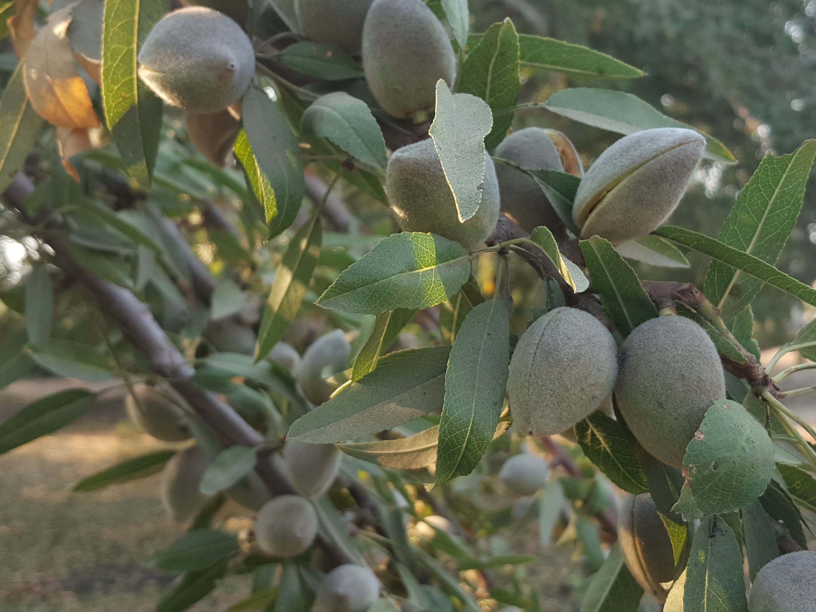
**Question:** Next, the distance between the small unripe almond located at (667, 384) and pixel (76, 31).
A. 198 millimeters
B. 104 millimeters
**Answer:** A

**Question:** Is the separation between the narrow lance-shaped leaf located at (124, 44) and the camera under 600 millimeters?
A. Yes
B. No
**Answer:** A

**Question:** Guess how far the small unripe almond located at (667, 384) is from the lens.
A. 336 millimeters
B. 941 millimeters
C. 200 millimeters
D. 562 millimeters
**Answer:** C

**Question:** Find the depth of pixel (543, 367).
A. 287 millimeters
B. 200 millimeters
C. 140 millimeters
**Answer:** B

